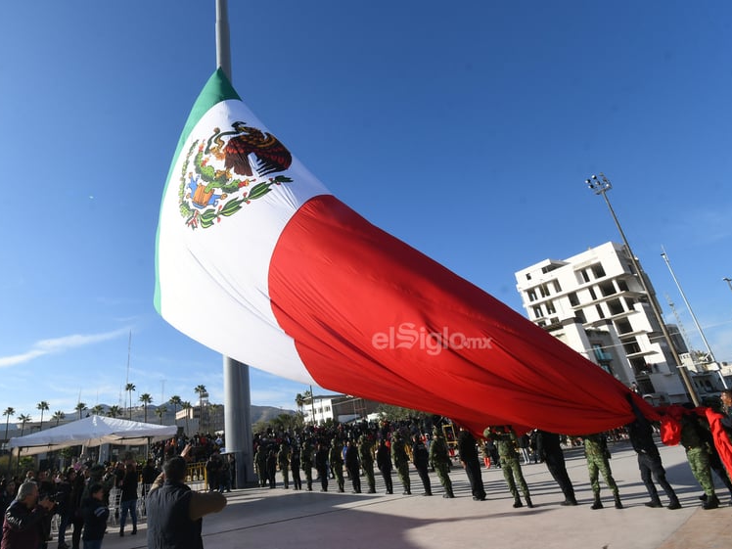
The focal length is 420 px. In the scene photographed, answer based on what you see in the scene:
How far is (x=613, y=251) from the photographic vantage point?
5583cm

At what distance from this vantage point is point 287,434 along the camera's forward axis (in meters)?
28.0

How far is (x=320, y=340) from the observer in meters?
5.45

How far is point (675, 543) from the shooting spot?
450cm

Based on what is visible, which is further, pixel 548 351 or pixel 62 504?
pixel 62 504

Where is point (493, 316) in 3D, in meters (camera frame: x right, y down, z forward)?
(1.54, 0.51, 5.06)

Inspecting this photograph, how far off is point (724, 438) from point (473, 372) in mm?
4130

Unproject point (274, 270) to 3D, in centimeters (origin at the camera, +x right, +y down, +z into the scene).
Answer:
(-133, -6, 609)

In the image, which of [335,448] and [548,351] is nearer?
[548,351]

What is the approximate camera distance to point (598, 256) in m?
57.5

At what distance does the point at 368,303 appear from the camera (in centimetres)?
516

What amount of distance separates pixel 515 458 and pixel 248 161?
7.18 metres

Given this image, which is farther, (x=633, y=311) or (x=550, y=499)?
(x=633, y=311)

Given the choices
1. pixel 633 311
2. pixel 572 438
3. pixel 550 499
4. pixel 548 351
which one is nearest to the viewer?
pixel 548 351

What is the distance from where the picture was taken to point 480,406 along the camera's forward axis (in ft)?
15.7

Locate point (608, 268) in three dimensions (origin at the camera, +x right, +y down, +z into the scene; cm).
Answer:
(3222, -78, 5584)

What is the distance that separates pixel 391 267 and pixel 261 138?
458 centimetres

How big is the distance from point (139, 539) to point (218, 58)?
1423 cm

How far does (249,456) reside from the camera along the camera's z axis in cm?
1515

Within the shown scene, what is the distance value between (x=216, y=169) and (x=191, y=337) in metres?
3.11

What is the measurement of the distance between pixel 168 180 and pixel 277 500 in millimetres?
8888

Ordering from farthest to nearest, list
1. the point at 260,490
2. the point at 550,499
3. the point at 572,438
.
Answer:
the point at 572,438, the point at 260,490, the point at 550,499

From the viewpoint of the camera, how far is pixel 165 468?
334cm
